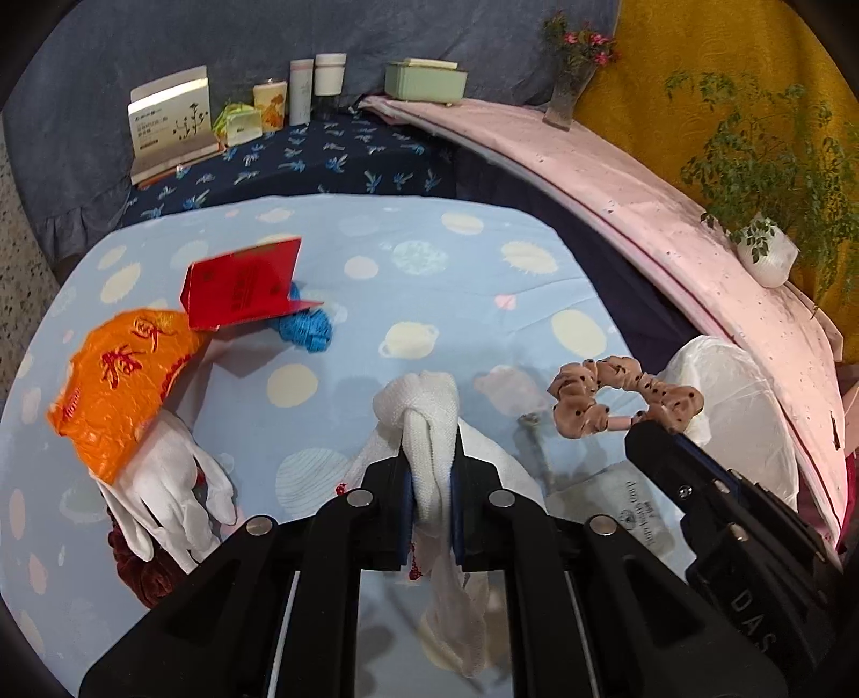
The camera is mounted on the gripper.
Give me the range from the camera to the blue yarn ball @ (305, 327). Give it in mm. 208 millimetres
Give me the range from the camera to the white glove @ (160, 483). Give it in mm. 110 millimetres
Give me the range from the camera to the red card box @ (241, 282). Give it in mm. 191 millimetres
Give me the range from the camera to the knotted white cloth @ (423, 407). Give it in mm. 102 millimetres
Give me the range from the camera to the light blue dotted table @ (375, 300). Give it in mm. 256 millimetres
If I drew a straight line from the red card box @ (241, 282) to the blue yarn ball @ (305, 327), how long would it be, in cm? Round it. 5 centimetres
